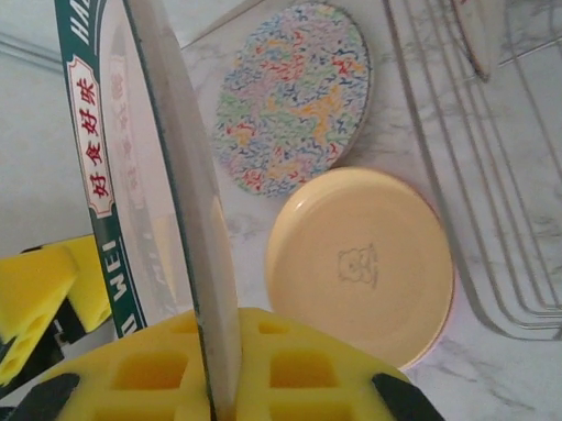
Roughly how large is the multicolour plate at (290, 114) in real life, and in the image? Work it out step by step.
Real size ≈ 25.0 cm
Edges: (245, 190), (340, 10)
Apparent size = √((340 - 245)² + (190 - 10)²) = 204 px
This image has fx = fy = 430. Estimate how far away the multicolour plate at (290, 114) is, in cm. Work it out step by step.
Distance from the camera = focal length · real size / apparent size = 430 · 25.0 / 204 = 52.7 cm
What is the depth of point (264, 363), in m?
0.07
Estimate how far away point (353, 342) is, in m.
0.43
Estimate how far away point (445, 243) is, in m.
0.36
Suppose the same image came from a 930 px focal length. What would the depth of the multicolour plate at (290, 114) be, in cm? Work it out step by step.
Distance from the camera = focal length · real size / apparent size = 930 · 25.0 / 204 = 114.0 cm
